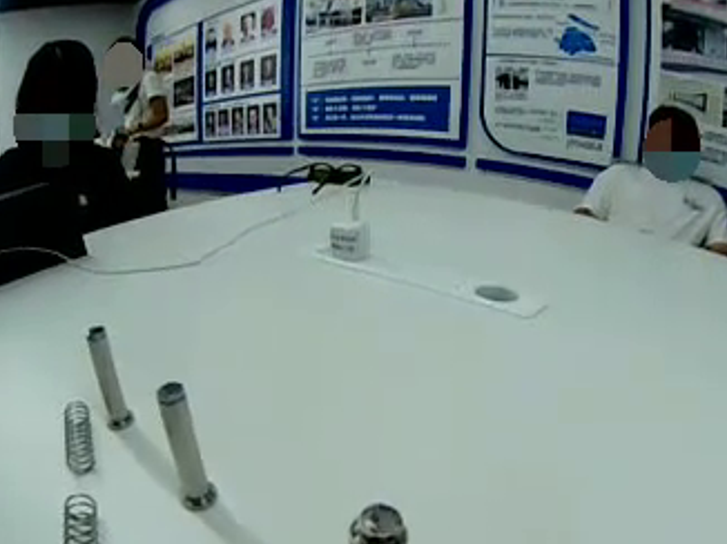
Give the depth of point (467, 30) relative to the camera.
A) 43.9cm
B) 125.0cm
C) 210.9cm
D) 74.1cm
C) 210.9cm
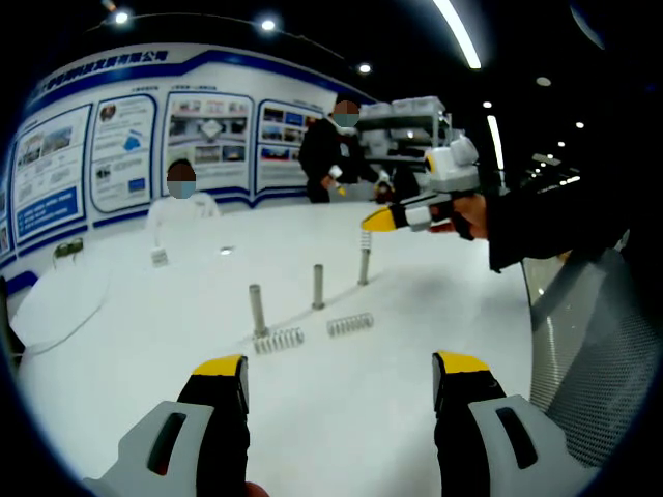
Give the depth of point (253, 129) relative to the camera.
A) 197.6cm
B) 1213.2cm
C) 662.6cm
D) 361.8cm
A) 197.6cm
